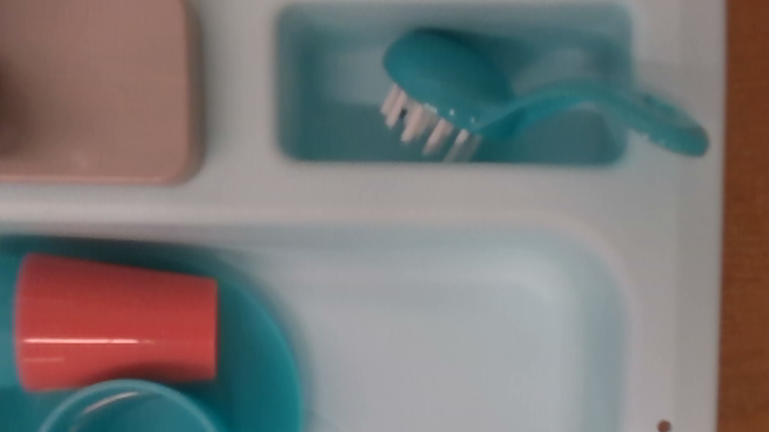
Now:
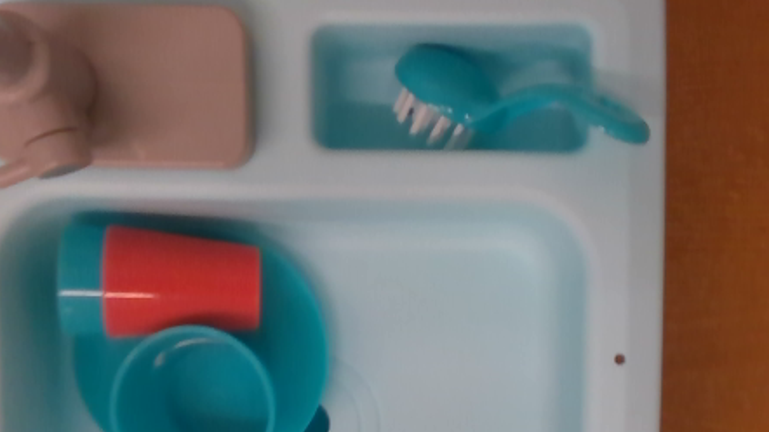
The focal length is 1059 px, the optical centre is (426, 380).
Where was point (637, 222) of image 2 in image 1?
[689, 253]
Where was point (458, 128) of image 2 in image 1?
[462, 134]
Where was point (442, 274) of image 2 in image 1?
[442, 311]
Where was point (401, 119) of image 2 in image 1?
[390, 123]
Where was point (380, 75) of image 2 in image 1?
[365, 69]
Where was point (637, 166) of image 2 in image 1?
[690, 182]
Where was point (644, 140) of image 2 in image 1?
[702, 150]
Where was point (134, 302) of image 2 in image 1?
[57, 349]
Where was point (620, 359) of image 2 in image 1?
[664, 427]
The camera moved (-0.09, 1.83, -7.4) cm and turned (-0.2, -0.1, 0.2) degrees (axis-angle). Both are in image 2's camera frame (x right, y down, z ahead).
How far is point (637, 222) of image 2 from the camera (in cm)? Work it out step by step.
In image 1: (689, 253)
Lens distortion: small
Corrected for the turn = (689, 253) rotated by (0.2, 0.1, -0.2) degrees = (691, 248)
Disparity in x = 691 - 637 = 54 px
Pixels from centre = 691 - 426 = 265 px
Depth = (focal length × move right - pixels from centre × move ahead) / disparity = (1059 × (-0.09) - 265 × (-7.4)) / 54 = (-95.31 - (-1961)) / 54 = 1865.69 / 54 = 34.5 cm
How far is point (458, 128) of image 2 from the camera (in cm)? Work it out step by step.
In image 1: (462, 134)
Lens distortion: small
Corrected for the turn = (462, 134) rotated by (0.2, 0.1, -0.2) degrees = (463, 130)
Disparity in x = 463 - 458 = 5 px, too small to triangulate
Estimated depth ≈ 36.7 cm
